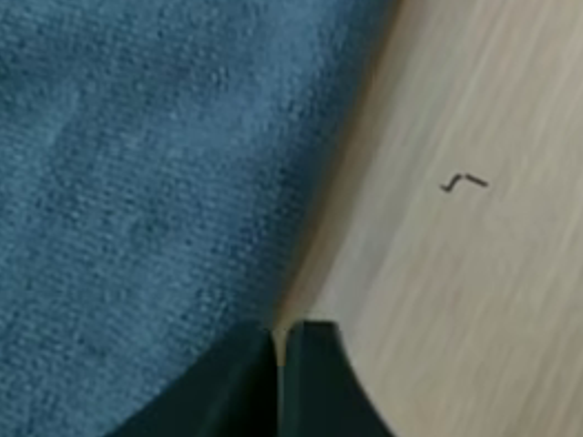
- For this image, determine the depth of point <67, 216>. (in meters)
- 0.201 meters
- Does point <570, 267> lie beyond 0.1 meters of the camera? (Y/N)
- Y
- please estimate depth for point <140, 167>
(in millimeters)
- 197 millimeters
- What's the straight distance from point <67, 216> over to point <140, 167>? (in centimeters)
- 2.0 centimeters
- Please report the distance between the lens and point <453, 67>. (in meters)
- 0.183 meters
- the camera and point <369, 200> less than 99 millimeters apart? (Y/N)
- N
